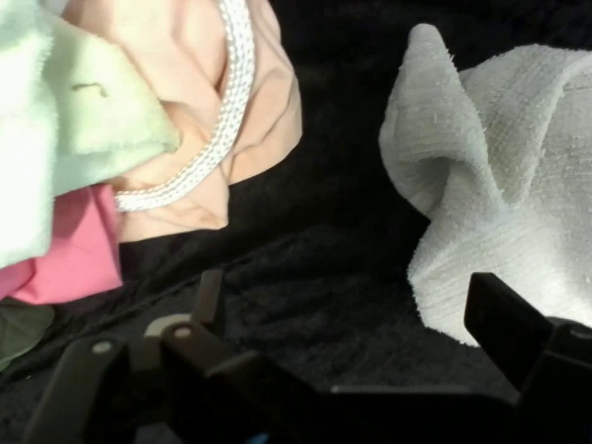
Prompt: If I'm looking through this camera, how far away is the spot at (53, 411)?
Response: approximately 3.3 inches

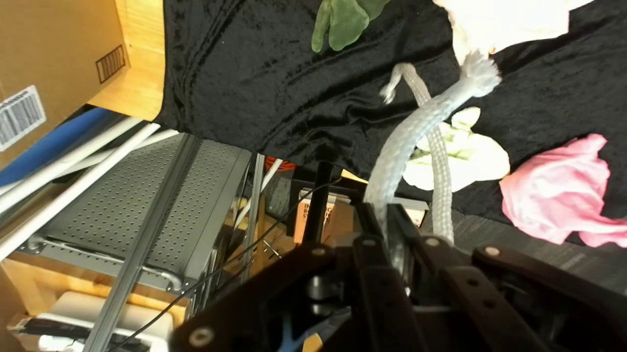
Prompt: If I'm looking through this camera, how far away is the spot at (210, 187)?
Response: approximately 56.8 inches

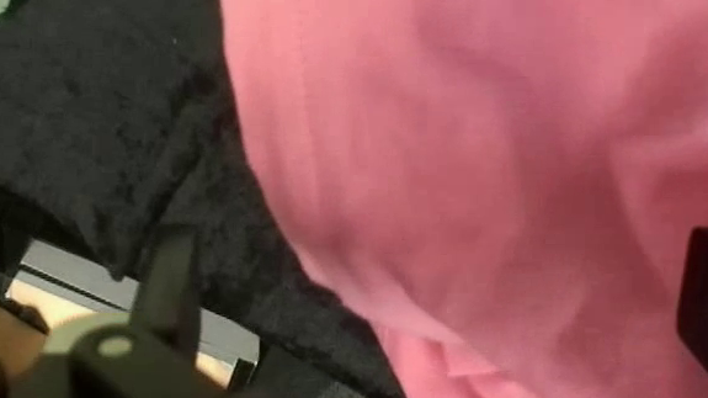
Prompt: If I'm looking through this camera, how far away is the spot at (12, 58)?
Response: approximately 9.4 inches

